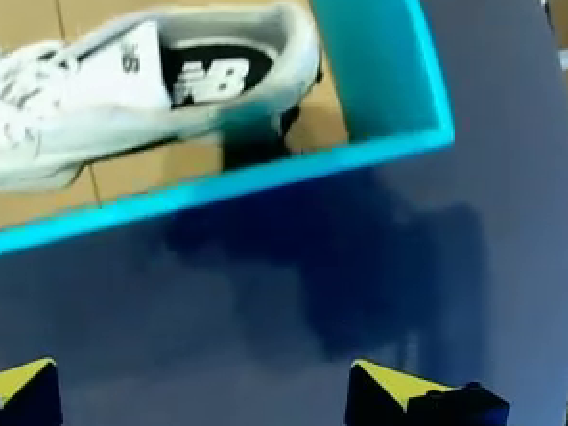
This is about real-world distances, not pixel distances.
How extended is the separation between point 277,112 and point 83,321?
23.5cm

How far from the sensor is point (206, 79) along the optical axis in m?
0.26

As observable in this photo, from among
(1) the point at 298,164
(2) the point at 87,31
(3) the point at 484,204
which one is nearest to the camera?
(1) the point at 298,164

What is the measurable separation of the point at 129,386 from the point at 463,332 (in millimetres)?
332

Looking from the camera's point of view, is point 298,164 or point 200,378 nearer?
point 298,164

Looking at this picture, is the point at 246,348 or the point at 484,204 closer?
the point at 246,348

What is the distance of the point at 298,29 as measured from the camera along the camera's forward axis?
19.6cm

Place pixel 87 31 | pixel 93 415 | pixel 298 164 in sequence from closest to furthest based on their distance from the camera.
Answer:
pixel 298 164 → pixel 87 31 → pixel 93 415

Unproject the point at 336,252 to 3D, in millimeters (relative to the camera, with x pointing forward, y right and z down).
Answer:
(341, 45, 33)

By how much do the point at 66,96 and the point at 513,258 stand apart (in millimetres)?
431

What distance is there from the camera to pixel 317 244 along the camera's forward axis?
1.107ft

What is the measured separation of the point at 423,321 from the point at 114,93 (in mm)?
330

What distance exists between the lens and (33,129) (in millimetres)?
195

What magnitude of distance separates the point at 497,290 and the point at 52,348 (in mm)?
443

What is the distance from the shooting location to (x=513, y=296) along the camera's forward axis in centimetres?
39.1

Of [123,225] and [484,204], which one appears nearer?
[123,225]

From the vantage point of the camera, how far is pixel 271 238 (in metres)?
0.33

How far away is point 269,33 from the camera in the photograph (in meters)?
0.23

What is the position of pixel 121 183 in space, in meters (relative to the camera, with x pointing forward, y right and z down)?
(0.297, -0.126, -0.024)

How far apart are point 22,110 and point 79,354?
0.724ft

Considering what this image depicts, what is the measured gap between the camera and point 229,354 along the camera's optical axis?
33.1 centimetres

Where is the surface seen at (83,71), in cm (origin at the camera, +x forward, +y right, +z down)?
(19.7, -11.0, -8.1)

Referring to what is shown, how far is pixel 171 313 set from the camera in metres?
0.32
